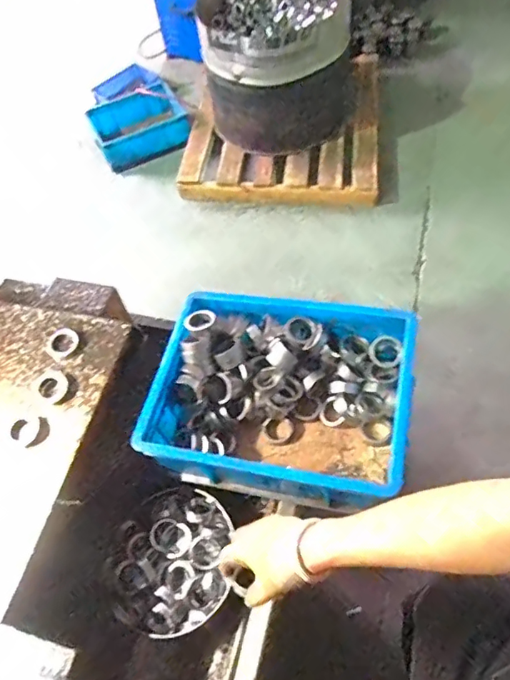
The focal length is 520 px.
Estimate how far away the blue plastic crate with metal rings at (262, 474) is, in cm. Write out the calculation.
Opposite edges: (139, 413), (410, 412)
True size: about 39.3 cm
Apparent size = sqrt((410 - 139)^2 + (413 - 412)^2) = 271 px
Depth = focal length * true size / apparent size = 520 * 39.3 / 271 = 75.4 cm
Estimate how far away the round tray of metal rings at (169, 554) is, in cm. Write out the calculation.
Opposite edges: (174, 487), (173, 638)
True size: about 21.8 cm
Apparent size = sqrt((174 - 173)^2 + (638 - 487)^2) = 151 px
Depth = focal length * true size / apparent size = 520 * 21.8 / 151 = 75.1 cm
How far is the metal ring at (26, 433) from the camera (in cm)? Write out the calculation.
Opposite edges: (9, 432), (50, 432)
True size: about 5.4 cm
Apparent size = 50 - 9 = 41 px
Depth = focal length * true size / apparent size = 520 * 5.4 / 41 = 68.5 cm
